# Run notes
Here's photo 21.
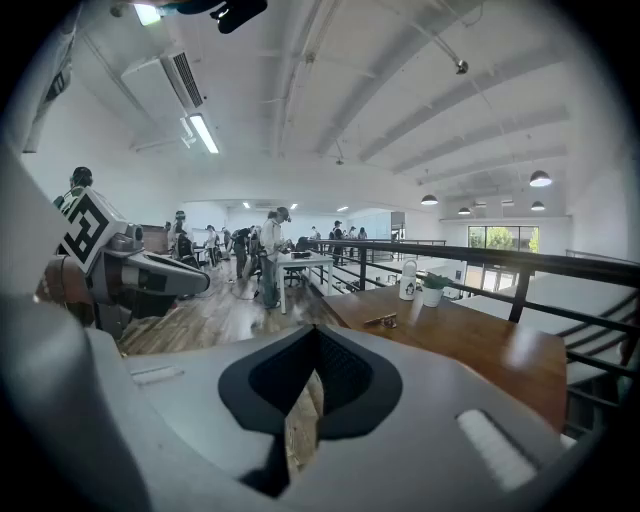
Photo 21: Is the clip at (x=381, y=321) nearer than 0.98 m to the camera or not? Yes
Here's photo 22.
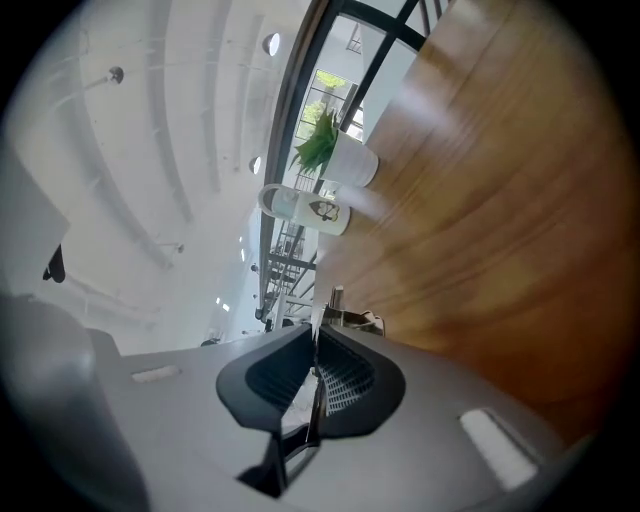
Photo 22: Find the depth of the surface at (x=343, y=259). 0.3 m
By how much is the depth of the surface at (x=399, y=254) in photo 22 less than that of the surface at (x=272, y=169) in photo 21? 3.6 m
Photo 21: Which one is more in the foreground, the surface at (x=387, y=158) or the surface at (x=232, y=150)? The surface at (x=232, y=150)
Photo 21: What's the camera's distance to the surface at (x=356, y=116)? 2.5 m
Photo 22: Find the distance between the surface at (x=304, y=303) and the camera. 1.6 m
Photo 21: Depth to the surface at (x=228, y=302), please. 2.3 m
